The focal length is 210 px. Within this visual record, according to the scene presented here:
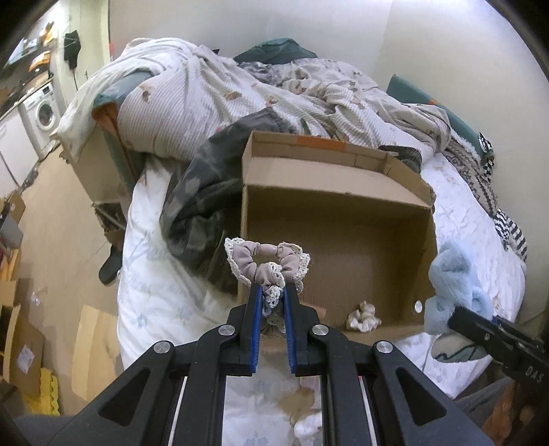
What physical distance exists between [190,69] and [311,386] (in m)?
0.764

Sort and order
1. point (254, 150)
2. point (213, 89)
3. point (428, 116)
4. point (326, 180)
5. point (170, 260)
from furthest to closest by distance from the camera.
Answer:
point (428, 116), point (213, 89), point (254, 150), point (170, 260), point (326, 180)

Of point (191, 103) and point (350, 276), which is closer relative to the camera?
point (350, 276)

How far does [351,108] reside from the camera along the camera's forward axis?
17.30 inches

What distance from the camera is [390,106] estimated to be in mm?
673

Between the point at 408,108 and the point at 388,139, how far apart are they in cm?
42.6

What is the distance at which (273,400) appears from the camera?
21.8 cm

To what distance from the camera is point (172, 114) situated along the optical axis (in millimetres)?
344

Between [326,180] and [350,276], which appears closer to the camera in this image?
[326,180]

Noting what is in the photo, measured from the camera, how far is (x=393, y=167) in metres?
0.364

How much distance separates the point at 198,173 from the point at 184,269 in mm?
153

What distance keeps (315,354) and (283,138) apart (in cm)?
37.2

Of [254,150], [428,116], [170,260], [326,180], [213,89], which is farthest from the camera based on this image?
[428,116]

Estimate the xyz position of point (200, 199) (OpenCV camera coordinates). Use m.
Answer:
(-0.111, -0.053, 0.312)

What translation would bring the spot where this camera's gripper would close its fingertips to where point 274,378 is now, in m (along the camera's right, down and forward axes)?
(0.003, 0.160, 0.106)

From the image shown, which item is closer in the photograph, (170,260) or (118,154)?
(170,260)

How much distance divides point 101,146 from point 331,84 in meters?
0.778

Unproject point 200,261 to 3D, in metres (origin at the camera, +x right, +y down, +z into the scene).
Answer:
(-0.102, 0.040, 0.286)

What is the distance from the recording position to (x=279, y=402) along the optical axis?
0.710ft

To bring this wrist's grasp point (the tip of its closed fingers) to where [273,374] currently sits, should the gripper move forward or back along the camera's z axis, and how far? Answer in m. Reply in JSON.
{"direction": "forward", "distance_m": 0.109}

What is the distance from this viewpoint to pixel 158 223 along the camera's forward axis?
35.1 centimetres

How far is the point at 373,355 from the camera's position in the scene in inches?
2.44

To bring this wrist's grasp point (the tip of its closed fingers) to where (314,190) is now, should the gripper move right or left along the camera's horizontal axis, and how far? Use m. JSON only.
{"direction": "right", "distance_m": 0.049}

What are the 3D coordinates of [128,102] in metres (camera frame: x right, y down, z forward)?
(-0.294, -0.269, 0.296)

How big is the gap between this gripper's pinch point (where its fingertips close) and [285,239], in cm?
19.8

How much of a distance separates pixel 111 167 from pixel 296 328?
0.834 metres

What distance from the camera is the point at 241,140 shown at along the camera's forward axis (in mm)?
373
